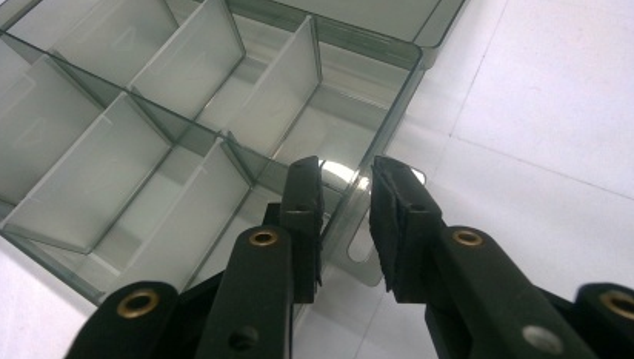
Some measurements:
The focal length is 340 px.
What's the camera's distance to pixel (410, 258)? (Unit: centimeters) Leave out the unit.
7.6

Tell me the depth offset from pixel (320, 325) to pixel (510, 156). (Unit: centimeters) Leave out the unit.
2.1

Checking: how far is pixel (286, 267) from my camera right now? (Unit: centimeters) Leave out the unit.
6.1

